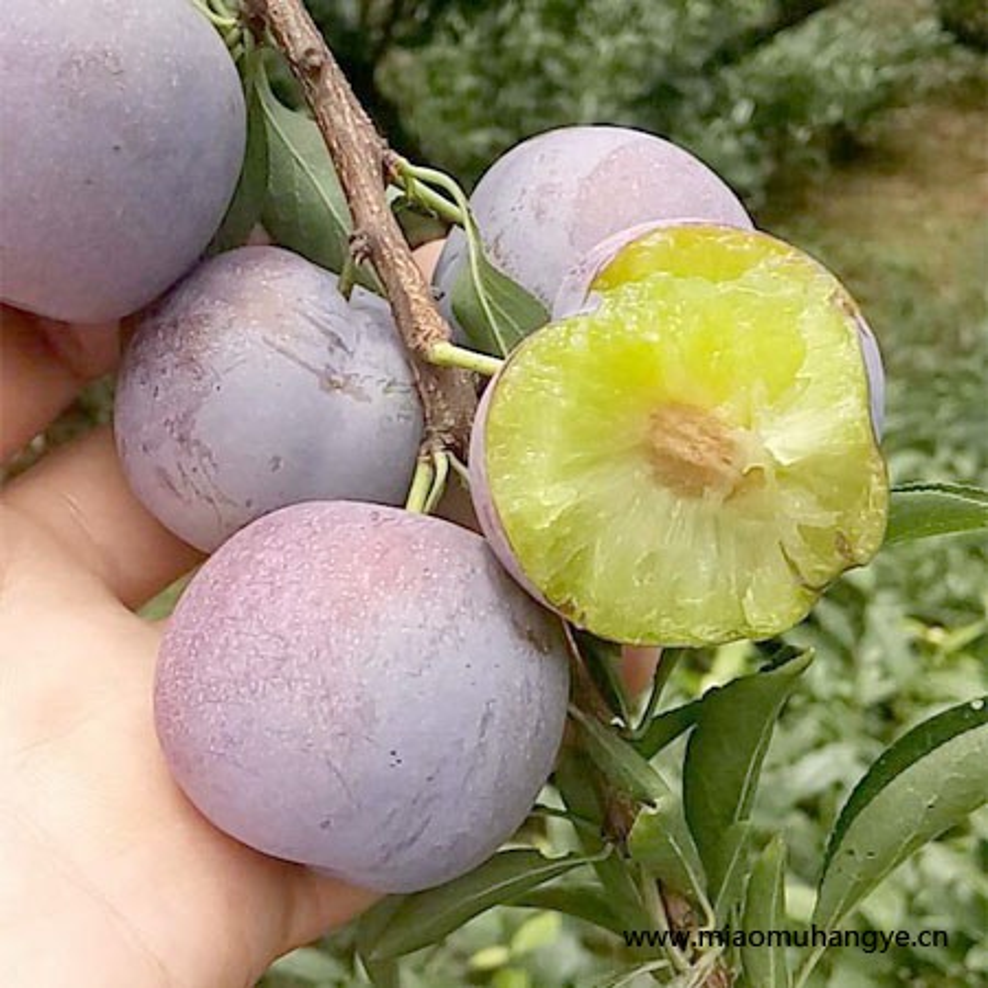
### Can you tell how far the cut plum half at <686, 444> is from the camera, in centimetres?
Roughly 32.3 centimetres

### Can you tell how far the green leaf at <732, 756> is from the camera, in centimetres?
Roughly 36.8 centimetres

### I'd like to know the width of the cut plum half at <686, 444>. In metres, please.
Roughly 0.054 metres

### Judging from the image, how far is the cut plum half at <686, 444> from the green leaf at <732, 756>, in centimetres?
Roughly 6.4 centimetres

